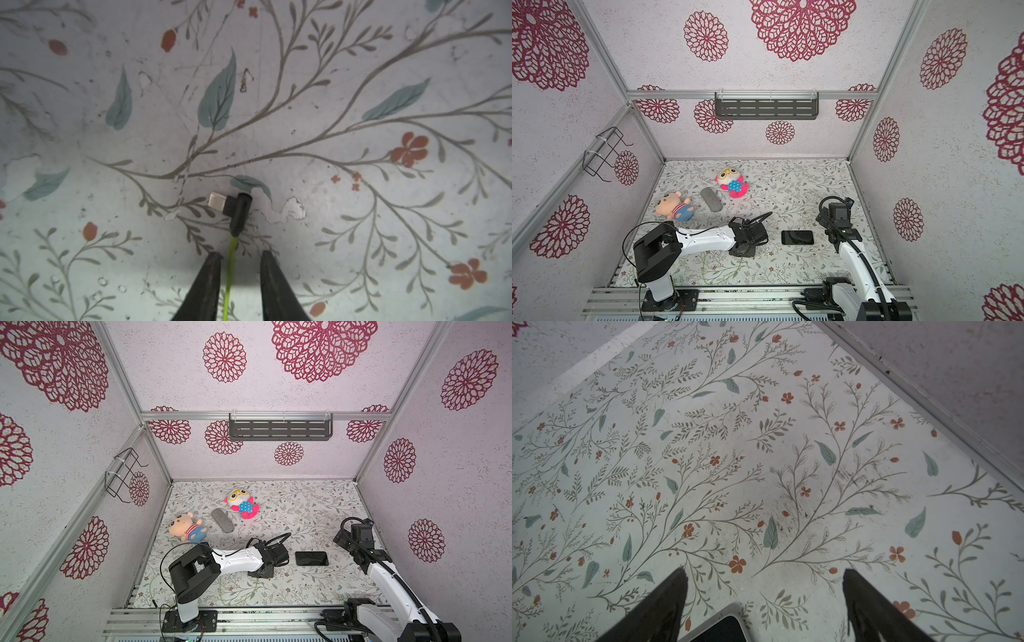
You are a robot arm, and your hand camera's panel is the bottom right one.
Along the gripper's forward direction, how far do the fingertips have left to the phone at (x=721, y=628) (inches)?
~1.6 in.
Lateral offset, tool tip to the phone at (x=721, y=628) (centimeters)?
Left by 4.8 cm.
